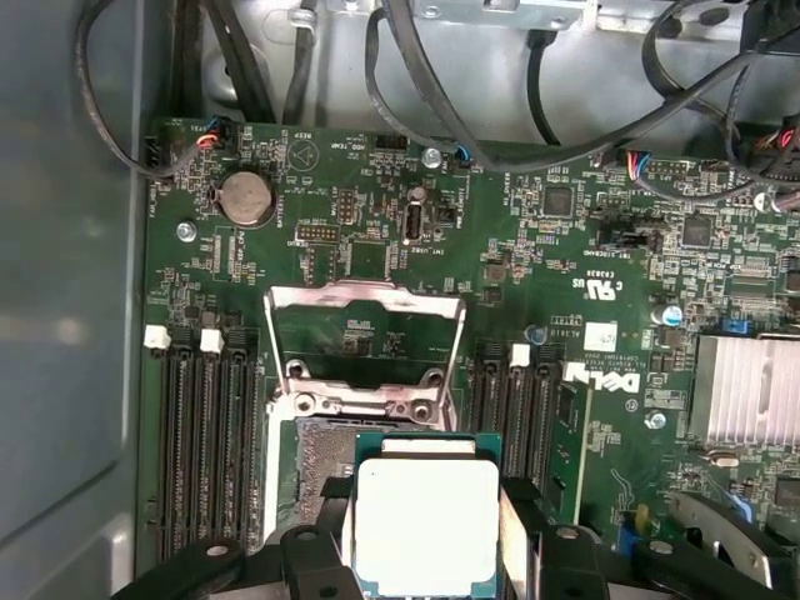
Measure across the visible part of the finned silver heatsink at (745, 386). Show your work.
Actual size ~ 4.3 cm
Edge pixels: (745, 339), (745, 444)
Size in the image = 444 - 339 = 105 px
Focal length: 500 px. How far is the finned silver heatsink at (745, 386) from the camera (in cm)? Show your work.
Distance from the camera = focal length * actual size / size in the image = 500 * 4.3 / 105 = 20.5 cm
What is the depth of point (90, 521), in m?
0.18
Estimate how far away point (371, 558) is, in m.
0.14
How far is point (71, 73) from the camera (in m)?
0.15
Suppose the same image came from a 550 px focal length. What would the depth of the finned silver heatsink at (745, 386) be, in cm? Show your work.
Distance from the camera = focal length * actual size / size in the image = 550 * 4.3 / 105 = 22.5 cm
